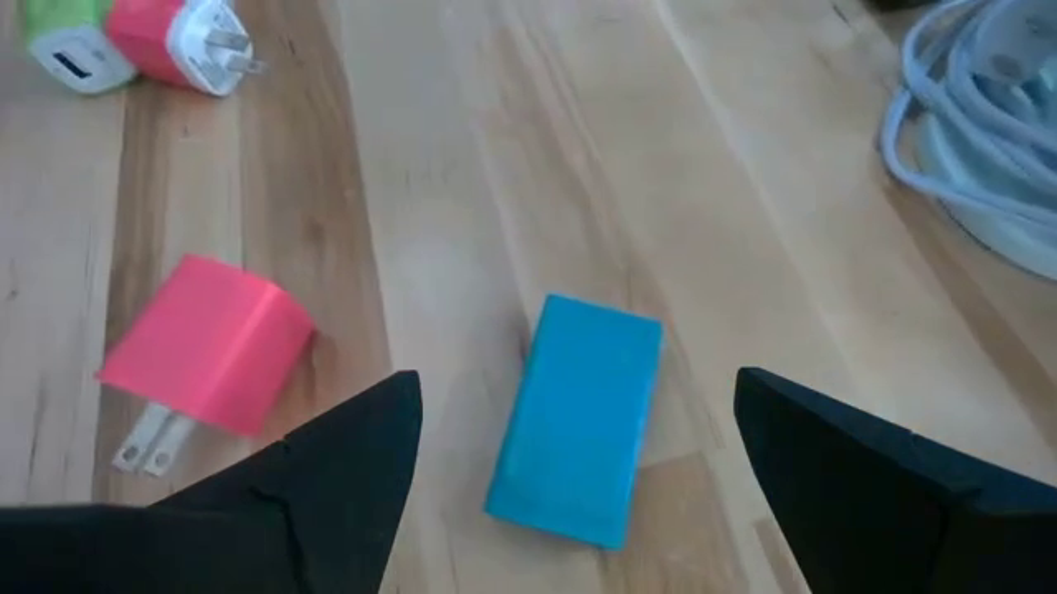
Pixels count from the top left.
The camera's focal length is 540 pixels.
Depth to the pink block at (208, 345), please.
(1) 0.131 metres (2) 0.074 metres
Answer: 1
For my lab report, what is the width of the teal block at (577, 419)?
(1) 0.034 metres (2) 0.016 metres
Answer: 1
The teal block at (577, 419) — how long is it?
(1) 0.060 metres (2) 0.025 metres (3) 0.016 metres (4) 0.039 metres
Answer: 1
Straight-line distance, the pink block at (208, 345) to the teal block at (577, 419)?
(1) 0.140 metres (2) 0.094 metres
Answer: 2
